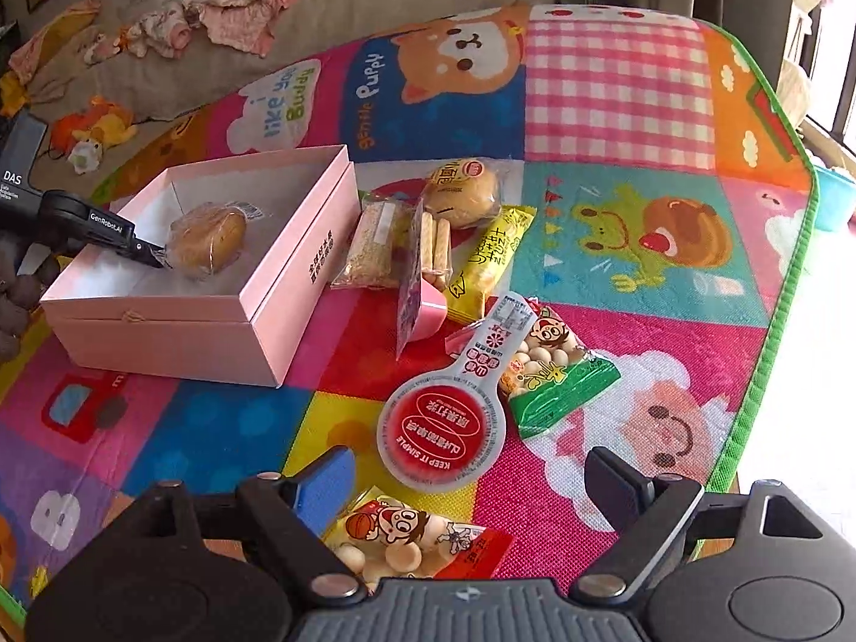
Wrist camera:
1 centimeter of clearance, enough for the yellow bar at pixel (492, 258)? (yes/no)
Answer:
no
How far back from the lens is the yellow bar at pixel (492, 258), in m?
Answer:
I'd estimate 0.302 meters.
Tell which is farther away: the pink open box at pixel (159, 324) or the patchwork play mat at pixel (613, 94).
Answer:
I'd go with the patchwork play mat.
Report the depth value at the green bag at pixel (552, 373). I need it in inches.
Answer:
About 9.2 inches.
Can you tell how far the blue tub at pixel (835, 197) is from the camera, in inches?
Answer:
Depth: 33.3 inches.
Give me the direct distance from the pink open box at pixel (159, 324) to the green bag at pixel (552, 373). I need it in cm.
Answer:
Just about 22.1 centimeters.
